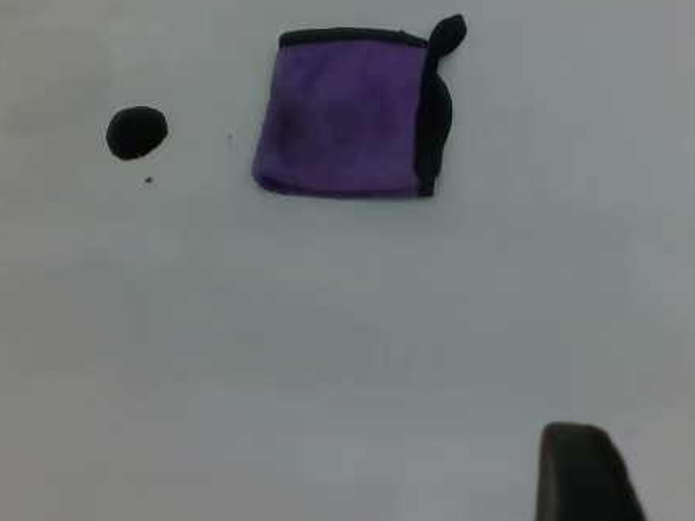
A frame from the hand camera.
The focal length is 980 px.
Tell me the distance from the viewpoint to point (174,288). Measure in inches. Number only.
21.7

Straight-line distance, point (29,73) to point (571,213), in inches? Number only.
14.1

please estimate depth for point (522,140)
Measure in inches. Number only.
23.1

